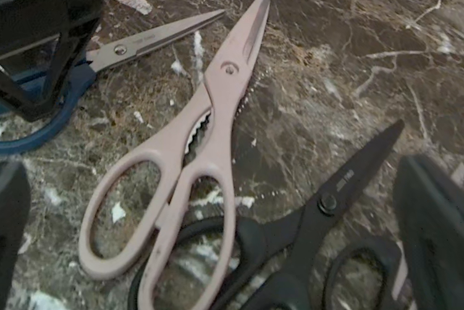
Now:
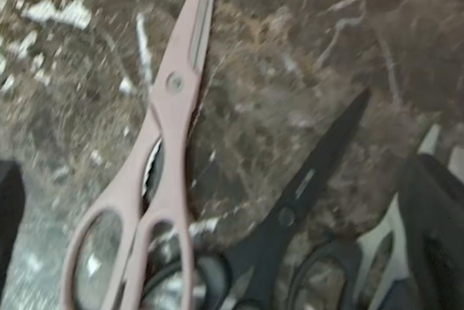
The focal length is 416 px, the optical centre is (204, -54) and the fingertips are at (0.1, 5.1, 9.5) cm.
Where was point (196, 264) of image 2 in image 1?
[236, 225]
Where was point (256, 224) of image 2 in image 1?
[292, 210]
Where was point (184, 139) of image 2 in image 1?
[232, 115]
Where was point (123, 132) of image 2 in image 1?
[169, 102]
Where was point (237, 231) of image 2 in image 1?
[273, 213]
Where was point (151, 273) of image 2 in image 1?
[183, 228]
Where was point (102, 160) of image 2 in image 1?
[143, 120]
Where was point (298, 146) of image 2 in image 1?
[337, 154]
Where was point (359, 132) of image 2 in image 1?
[392, 155]
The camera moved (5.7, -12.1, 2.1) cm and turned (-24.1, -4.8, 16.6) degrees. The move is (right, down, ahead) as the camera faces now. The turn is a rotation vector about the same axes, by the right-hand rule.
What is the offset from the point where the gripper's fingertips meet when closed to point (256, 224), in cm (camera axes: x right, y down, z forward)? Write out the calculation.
In image 1: (292, 210)
Lens distortion: small
With the camera's turn undone = (292, 210) rotated by (24.1, 4.8, -16.6) degrees = (355, -23)
Parallax in y = -23 - 224 = -247 px
Pixels from centre = -23 - (-54) = 31 px
Depth = (focal length * move down - pixels from centre * move ahead) / parallax = (416 * (-12.1) - 31 * 2.1) / (-247) = (-5033.6 - 65.1) / (-247) = -5098.7 / (-247) = 20.6 cm
Right of the camera ~ 2.5 cm
Down from the camera ~ 12.8 cm
From the fingertips = (right, down, depth) - fingertips = (2.5, 12.8, 20.6) - (0.1, 5.1, 9.5) = (2.4, 7.7, 11.1) cm
Is that point where the fingertips would close? no
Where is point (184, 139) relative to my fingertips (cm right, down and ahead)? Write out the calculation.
In image 1: (232, 115)
Lens distortion: small
With the camera's turn undone = (232, 115) rotated by (24.1, 4.8, -16.6) degrees = (284, -84)
Parallax in y = -84 - 139 = -223 px
Pixels from centre = -84 - (-54) = -30 px
Depth = (focal length * move down - pixels from centre * move ahead) / parallax = (416 * (-12.1) - (-30) * 2.1) / (-223) = (-5033.6 - (-63)) / (-223) = -4970.6 / (-223) = 22.3 cm
Right of the camera ~ -1.1 cm
Down from the camera ~ 9.6 cm
From the fingertips = (right, down, depth) - fingertips = (-1.1, 9.6, 22.3) - (0.1, 5.1, 9.5) = (-1.2, 4.5, 12.8) cm
Is that point where the fingertips would close? no
